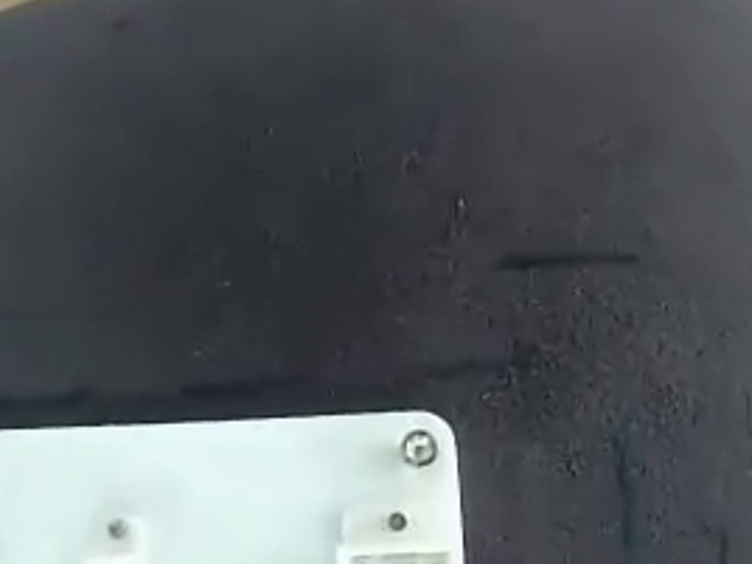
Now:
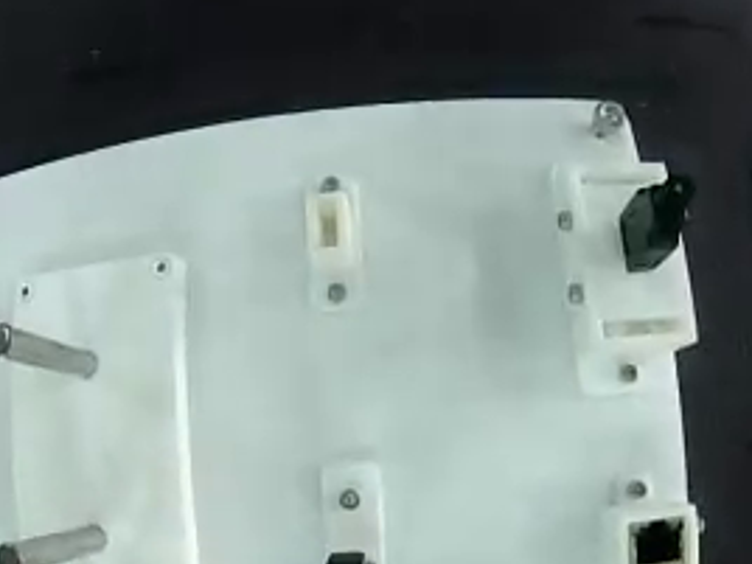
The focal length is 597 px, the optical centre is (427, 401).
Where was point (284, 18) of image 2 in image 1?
[101, 281]
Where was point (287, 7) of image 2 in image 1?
[106, 265]
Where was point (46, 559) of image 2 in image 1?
out of view
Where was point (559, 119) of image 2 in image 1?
[367, 440]
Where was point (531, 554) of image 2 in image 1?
out of view
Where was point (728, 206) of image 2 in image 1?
[578, 523]
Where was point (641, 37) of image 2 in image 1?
[499, 294]
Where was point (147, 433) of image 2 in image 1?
out of view
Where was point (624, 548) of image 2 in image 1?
out of view
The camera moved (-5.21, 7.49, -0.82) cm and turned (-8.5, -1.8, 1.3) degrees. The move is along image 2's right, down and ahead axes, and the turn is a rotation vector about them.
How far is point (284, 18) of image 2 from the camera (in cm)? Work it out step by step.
Same point in image 1: (101, 281)
Lens distortion: too large to triangulate
Depth by eye ≈ 17.7 cm
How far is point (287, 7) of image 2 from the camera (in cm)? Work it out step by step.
Same point in image 1: (106, 265)
Lens distortion: too large to triangulate
Depth by eye ≈ 17.7 cm
